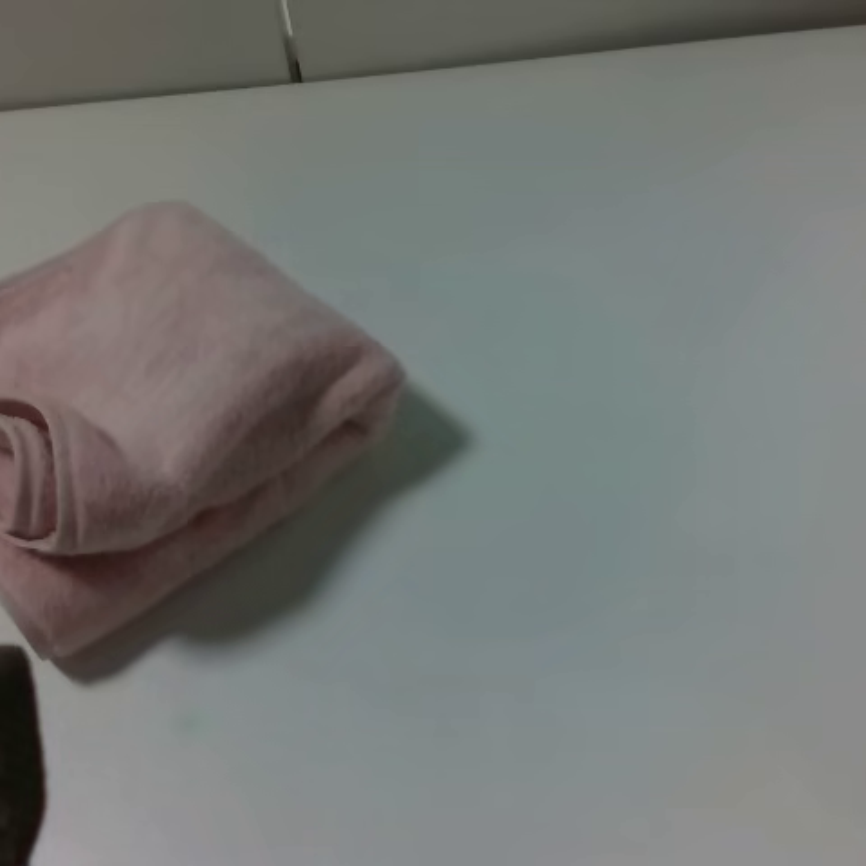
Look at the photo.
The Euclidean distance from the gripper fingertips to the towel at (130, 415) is 0.333 m.
